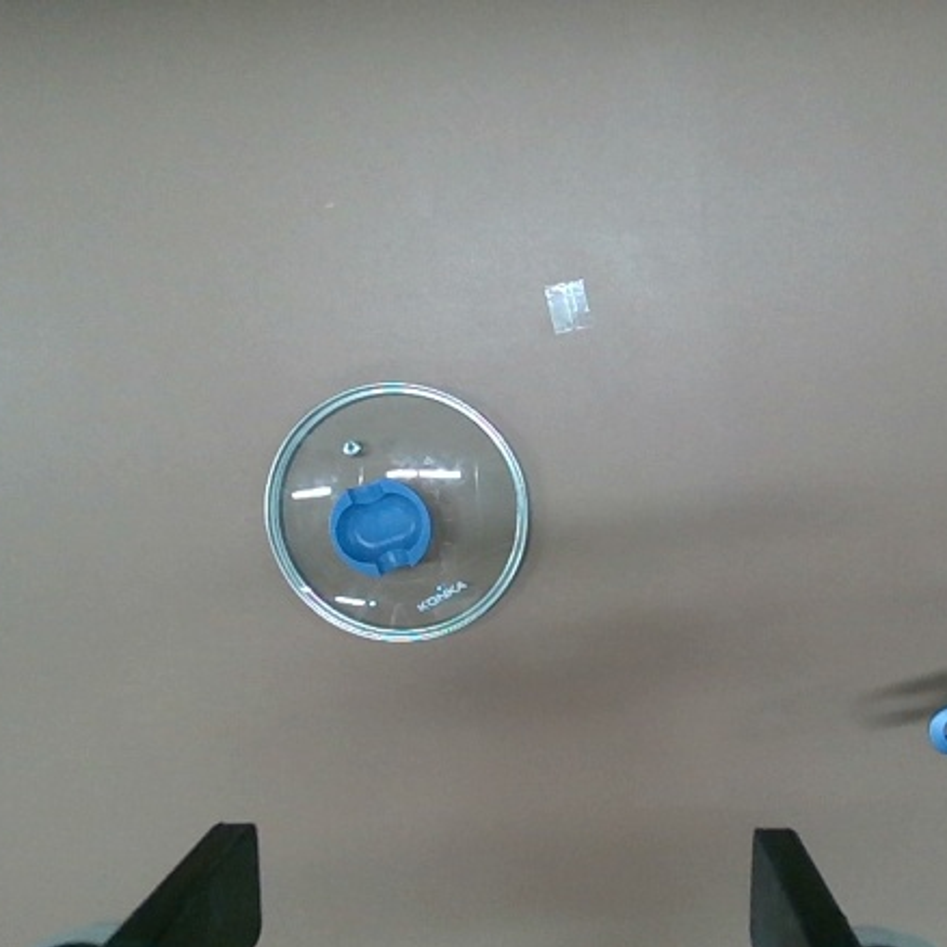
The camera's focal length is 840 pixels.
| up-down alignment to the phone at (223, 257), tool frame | Can't see any phone. |
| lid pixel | (396, 513) |
